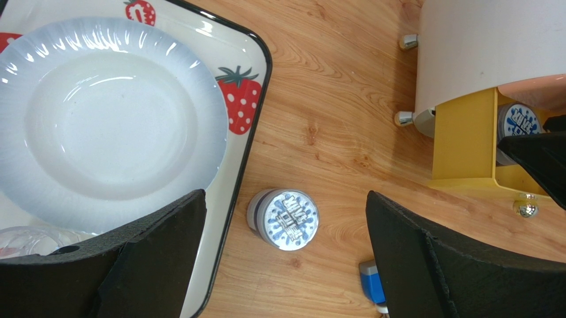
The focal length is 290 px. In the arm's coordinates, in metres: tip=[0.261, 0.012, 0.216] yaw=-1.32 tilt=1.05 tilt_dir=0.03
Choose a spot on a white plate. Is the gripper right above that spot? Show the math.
White plate: pixel (115, 117)
Going straight down, the gripper lands at: (226, 198)
Offset right in the picture ≈ -0.120 m
Offset up in the picture ≈ 0.082 m
Picture right, in the arm's axes = (cos(yaw), sin(yaw)) = (cos(-1.32), sin(-1.32)) = (0.248, -0.969)
Picture up, in the arm's axes = (-sin(yaw), cos(yaw)) = (0.969, 0.248)
Move = offset right * picture right + offset up * picture up = -0.120 * (0.248, -0.969) + 0.082 * (0.969, 0.248) = (0.050, 0.137) m
Target = tip + move = (0.261, 0.012) + (0.050, 0.137) = (0.311, 0.149) m
Distance to move = sqrt(0.050^2 + 0.137^2) = 0.146 m
Lined up (within 0.02 m)? 0.146 >= 0.02, so no
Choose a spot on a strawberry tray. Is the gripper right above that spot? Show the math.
Strawberry tray: pixel (232, 51)
Going straight down, the gripper lands at: (226, 198)
Offset right in the picture ≈ 0.000 m
Offset up in the picture ≈ 0.182 m
Picture right, in the arm's axes = (cos(yaw), sin(yaw)) = (cos(-1.32), sin(-1.32)) = (0.248, -0.969)
Picture up, in the arm's axes = (-sin(yaw), cos(yaw)) = (0.969, 0.248)
Move = offset right * picture right + offset up * picture up = 0.000 * (0.248, -0.969) + 0.182 * (0.969, 0.248) = (0.176, 0.045) m
Target = tip + move = (0.261, 0.012) + (0.176, 0.045) = (0.437, 0.057) m
Distance to move = sqrt(0.176^2 + 0.045^2) = 0.182 m
Lined up (within 0.02 m)? 0.182 >= 0.02, so no
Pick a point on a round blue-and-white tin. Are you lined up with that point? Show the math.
Round blue-and-white tin: pixel (281, 208)
Going straight down, the gripper lands at: (226, 198)
Offset right in the picture ≈ 0.047 m
Offset up in the picture ≈ -0.009 m
Picture right, in the arm's axes = (cos(yaw), sin(yaw)) = (cos(-1.32), sin(-1.32)) = (0.248, -0.969)
Picture up, in the arm's axes = (-sin(yaw), cos(yaw)) = (0.969, 0.248)
Move = offset right * picture right + offset up * picture up = 0.047 * (0.248, -0.969) + (-0.009) * (0.969, 0.248) = (0.003, -0.048) m
Target = tip + move = (0.261, 0.012) + (0.003, -0.048) = (0.264, -0.036) m
Distance to move = sqrt(0.003^2 + (-0.048)^2) = 0.048 m
Lined up (within 0.02 m)? 0.048 >= 0.02, so no
